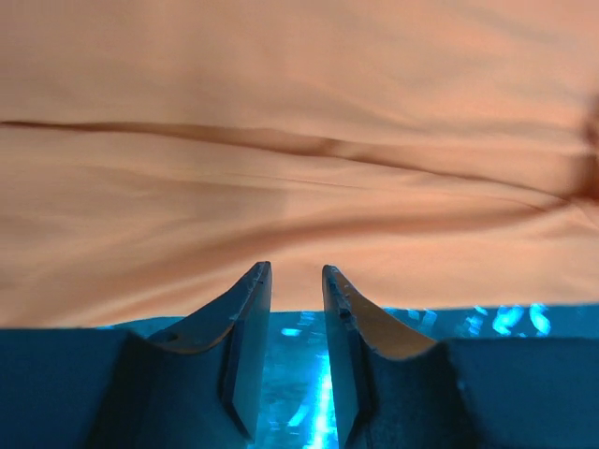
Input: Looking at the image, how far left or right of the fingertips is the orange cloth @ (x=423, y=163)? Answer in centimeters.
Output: 7.3cm right, roughly.
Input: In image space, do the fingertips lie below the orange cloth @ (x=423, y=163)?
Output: Yes.
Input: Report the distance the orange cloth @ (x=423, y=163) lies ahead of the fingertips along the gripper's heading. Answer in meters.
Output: I'd say 0.085m.
